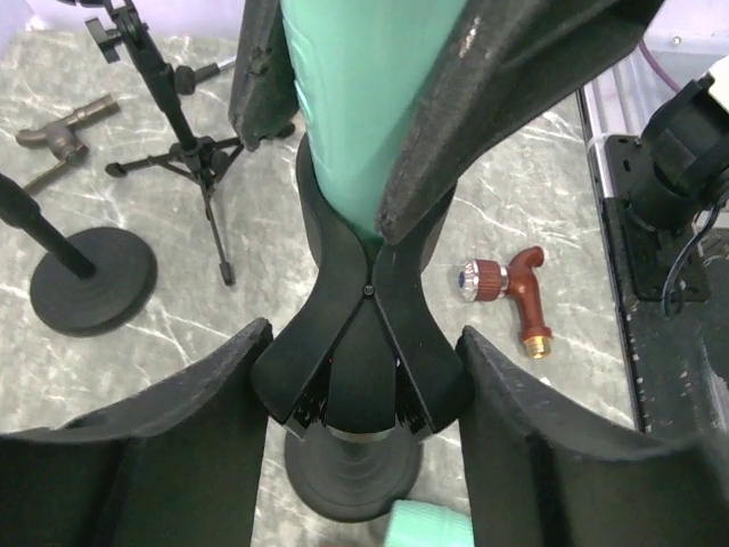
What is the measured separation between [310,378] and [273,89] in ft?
0.21

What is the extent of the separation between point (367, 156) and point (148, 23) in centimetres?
69.0

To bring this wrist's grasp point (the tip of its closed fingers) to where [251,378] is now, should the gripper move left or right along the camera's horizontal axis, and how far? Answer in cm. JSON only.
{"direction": "left", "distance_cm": 2.8}

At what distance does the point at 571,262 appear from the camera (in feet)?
1.54

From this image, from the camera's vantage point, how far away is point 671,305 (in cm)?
43.1

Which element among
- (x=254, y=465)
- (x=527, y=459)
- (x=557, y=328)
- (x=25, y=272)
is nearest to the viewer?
(x=527, y=459)

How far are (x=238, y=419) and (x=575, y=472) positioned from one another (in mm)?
70

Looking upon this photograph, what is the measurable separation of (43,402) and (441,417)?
42.8 cm

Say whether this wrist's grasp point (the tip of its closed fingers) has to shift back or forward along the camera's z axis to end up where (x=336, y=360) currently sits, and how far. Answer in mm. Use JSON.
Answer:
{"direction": "back", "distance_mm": 27}

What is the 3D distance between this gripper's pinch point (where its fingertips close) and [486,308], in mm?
319

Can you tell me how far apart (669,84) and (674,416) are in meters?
0.39

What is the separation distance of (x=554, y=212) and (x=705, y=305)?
0.16 meters

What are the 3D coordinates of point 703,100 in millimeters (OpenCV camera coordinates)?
(263, -134, 364)

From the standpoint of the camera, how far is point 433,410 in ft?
0.37

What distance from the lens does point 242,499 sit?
0.349ft

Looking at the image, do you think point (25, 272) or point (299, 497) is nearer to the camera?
point (299, 497)

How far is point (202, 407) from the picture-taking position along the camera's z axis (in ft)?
0.28

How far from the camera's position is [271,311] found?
45.3 centimetres

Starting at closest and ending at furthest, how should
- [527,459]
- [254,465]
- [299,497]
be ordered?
[527,459]
[254,465]
[299,497]

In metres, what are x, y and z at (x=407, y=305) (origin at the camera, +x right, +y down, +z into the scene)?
(0.011, 0.008, 0.120)

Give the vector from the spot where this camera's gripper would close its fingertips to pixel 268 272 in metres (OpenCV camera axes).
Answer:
(-0.093, -0.019, 0.323)

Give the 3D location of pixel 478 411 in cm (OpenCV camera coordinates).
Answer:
(2.6, 3.1, 10.9)

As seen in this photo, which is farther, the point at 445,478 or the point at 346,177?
the point at 445,478

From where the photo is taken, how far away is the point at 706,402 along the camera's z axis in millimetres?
397

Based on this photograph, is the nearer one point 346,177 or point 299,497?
point 346,177

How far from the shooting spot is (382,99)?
88 millimetres

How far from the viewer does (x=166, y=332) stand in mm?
447
